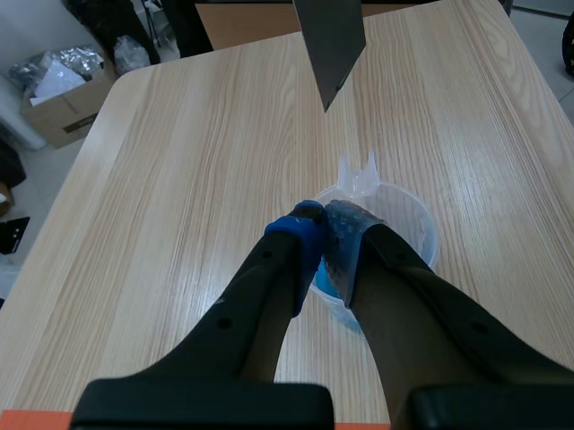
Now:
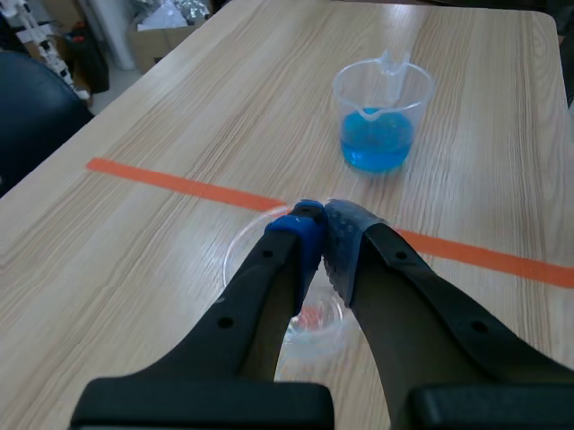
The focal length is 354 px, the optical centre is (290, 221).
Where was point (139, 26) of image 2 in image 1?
[33, 100]
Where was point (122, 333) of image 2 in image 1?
out of view
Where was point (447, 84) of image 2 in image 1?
[417, 137]
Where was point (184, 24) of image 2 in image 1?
[81, 82]
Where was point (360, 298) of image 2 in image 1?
on the gripper
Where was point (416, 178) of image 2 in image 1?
hidden
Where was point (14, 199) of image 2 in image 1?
out of view
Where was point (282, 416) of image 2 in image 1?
on the gripper
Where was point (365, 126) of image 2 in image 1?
hidden
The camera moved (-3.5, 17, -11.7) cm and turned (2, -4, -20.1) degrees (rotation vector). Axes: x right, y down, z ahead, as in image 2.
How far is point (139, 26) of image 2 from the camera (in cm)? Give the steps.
In image 1: (33, 100)
Lens distortion: small
With the camera's turn undone = (33, 100) rotated by (-2, 4, 20.1) degrees = (123, 46)
Parallax in y = 46 - 26 = 20 px
Pixels from centre = 46 - 221 = -175 px
Depth = (focal length * move down - pixels from centre * move ahead) / parallax = (354 * 17 - (-175) * (-11.7)) / 20 = (6018 - 2047.5) / 20 = 3970.5 / 20 = 198.5 cm
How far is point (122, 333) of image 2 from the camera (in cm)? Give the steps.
In image 1: out of view, so can't triangulate
Estimated depth ~ 28.5 cm
